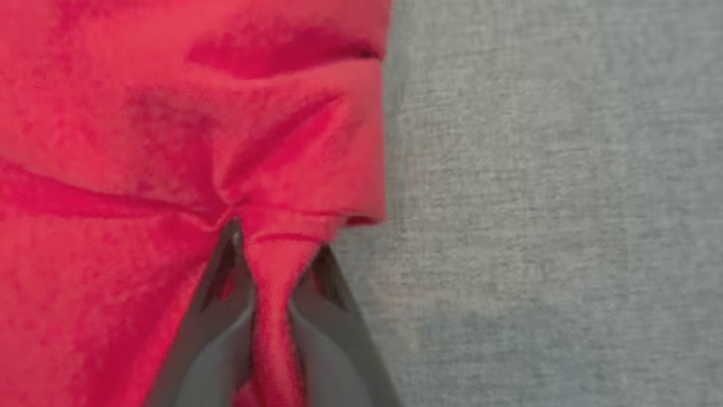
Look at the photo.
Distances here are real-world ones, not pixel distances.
Query: From pixel [509, 158], how far is pixel [527, 183]?
Result: ~0.3 inches
Query: Based on this photo, what's the distance between pixel [632, 215] and pixel [545, 132]?
Result: ~1.0 inches
Query: Quick check: how far is pixel [687, 401] from pixel [602, 141]?
Result: ~2.2 inches
